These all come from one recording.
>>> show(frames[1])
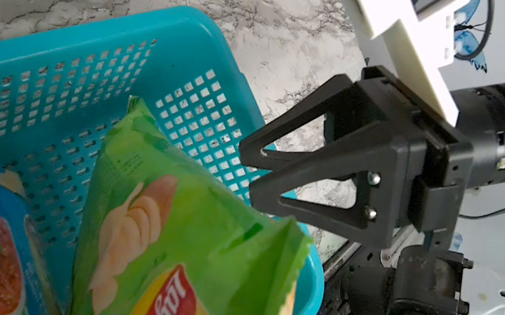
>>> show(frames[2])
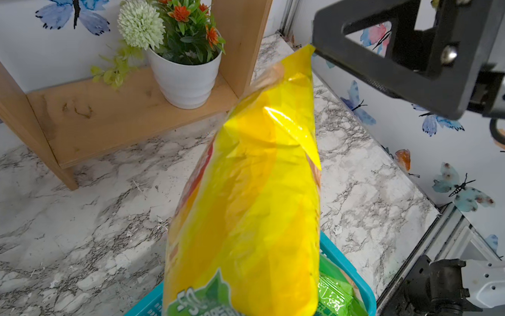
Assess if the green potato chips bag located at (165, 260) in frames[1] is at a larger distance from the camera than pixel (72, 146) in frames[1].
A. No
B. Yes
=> A
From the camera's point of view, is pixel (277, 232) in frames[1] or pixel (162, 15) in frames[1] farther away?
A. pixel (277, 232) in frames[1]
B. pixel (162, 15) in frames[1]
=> B
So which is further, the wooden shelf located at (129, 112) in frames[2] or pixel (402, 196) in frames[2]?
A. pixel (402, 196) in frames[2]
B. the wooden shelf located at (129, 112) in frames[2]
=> A
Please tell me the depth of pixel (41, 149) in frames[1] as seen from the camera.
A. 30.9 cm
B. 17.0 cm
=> A
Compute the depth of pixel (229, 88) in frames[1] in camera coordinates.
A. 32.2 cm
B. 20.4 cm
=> A
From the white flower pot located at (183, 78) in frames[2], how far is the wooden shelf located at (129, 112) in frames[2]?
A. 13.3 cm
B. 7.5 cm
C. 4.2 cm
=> A
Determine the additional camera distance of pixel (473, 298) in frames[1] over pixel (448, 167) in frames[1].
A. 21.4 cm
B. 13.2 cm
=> A
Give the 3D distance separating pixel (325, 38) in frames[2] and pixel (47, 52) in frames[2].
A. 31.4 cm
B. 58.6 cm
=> B
